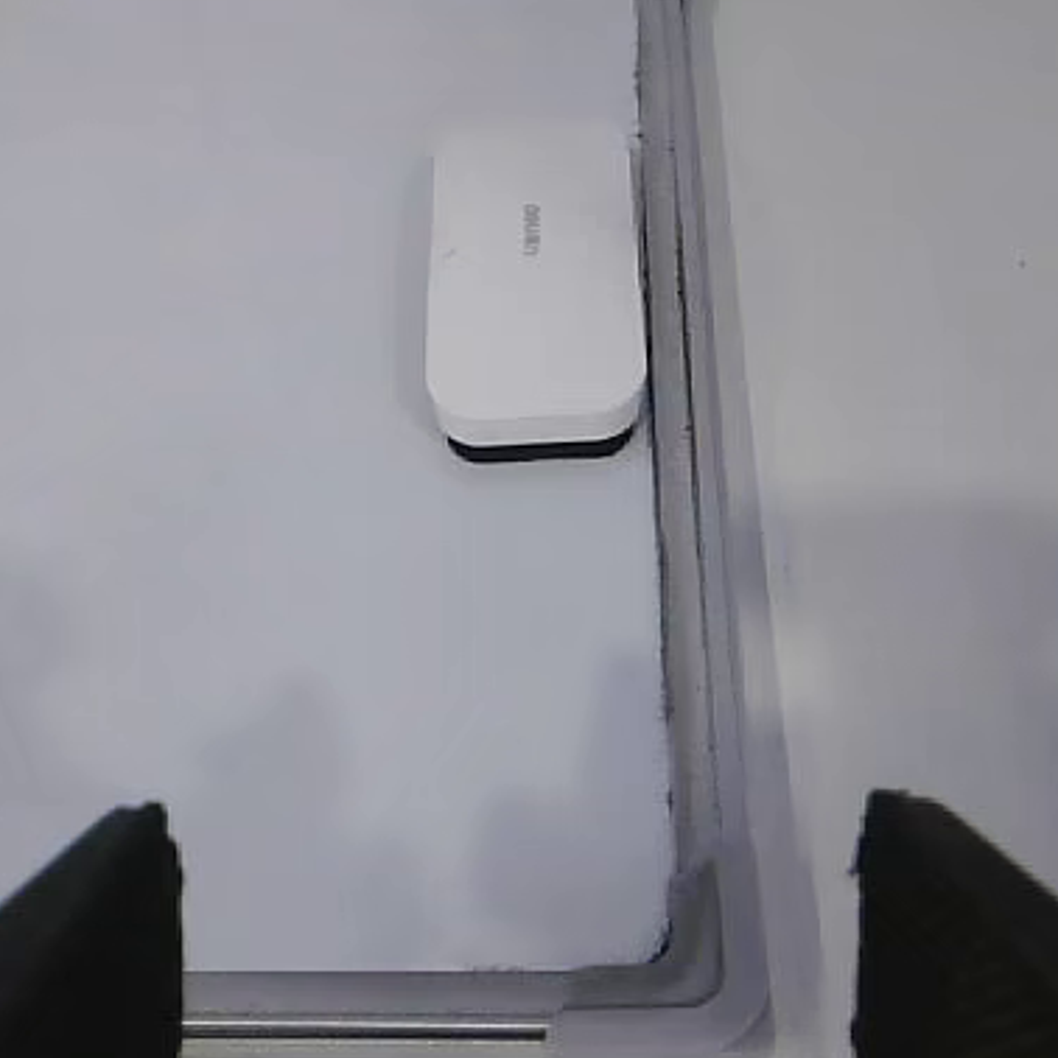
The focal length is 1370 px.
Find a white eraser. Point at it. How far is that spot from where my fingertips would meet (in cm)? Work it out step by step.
Where the fingertips would meet: pixel (511, 886), depth ≈ 12.1 cm
White eraser: pixel (533, 340), depth ≈ 39.2 cm
Ahead = object depth − fingertip depth = 39.2 − 12.1 = 27.1 cm
Right of the fingertips ≈ 0.4 cm
Down from the fingertips ≈ -9.9 cm
Straight-line distance = √(ahead² + right² + down²) = √(27.1² + 0.4² + (-9.9)²) = 28.9 cm
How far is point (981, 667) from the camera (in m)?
0.351
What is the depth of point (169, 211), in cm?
47.1
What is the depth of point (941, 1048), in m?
0.101
